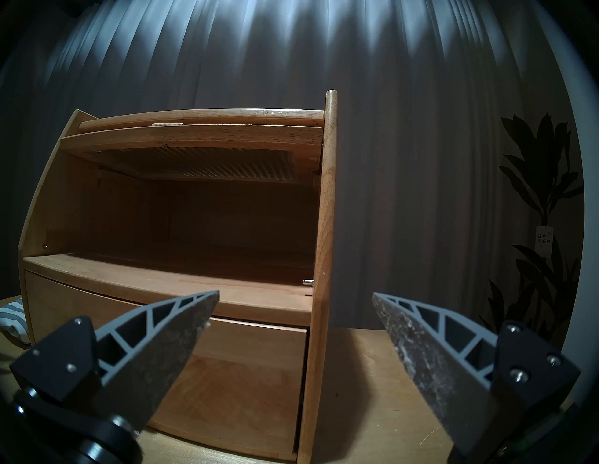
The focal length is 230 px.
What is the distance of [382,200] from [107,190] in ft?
3.28

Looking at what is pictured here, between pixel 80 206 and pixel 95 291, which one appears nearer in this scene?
pixel 95 291

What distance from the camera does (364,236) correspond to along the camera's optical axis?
1.04m

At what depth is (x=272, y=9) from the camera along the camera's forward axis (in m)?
1.11

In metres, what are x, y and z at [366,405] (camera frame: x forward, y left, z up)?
(0.279, -0.095, -0.239)

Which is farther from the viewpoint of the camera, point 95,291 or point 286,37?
point 286,37

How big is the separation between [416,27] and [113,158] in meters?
1.58

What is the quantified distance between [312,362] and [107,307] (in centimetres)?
19.8

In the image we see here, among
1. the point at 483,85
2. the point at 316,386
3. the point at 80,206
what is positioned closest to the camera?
the point at 316,386

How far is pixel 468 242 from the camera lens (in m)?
1.00

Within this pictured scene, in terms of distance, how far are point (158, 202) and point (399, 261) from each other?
97.4 centimetres

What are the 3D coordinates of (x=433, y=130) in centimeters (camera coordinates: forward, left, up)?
(101.8, -66.7, 48.3)

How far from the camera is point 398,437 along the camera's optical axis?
0.716 feet

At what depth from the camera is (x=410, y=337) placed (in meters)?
0.08

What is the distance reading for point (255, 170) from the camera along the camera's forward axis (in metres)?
0.35

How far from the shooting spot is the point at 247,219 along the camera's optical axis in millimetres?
546

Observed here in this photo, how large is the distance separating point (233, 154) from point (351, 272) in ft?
2.92

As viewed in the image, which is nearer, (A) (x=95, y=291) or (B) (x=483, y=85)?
(A) (x=95, y=291)

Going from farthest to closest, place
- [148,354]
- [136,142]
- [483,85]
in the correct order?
[483,85], [136,142], [148,354]

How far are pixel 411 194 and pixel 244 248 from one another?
0.85 meters

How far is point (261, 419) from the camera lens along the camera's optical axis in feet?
0.60

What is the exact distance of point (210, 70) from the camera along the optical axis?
112.2 cm

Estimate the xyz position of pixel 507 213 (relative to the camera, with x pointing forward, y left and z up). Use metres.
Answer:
(0.983, -1.059, 0.082)
